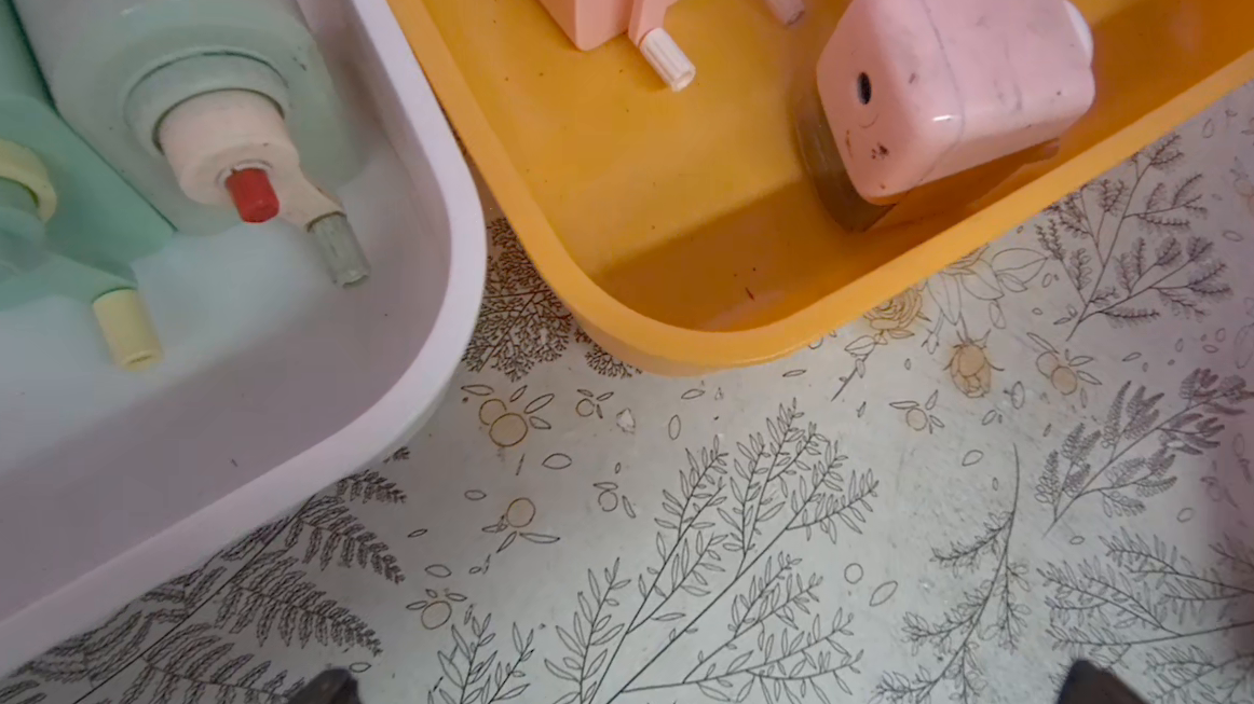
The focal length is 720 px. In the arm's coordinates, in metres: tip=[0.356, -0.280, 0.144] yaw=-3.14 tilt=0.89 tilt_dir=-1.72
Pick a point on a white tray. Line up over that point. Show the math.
White tray: at (431, 140)
Spot straight below the gripper: (641, 651)
Gap right in the image: about -0.062 m
Gap up in the image: about 0.107 m
Image right, in the arm's axes = (cos(yaw), sin(yaw)) = (cos(-3.14), sin(-3.14)) = (-1.000, -0.002)
Image up, in the arm's axes = (-sin(yaw), cos(yaw)) = (0.002, -1.000)
Move = gap right * image right + gap up * image up = -0.062 * (-1.000, -0.002) + 0.107 * (0.002, -1.000) = (0.062, -0.107) m
Target = tip + move = (0.356, -0.280) + (0.062, -0.107) = (0.418, -0.387) m
Length of the move = sqrt(0.062^2 + (-0.107)^2) = 0.124 m
Lined up before moving (within 0.02 m)? 0.124 >= 0.02, so no
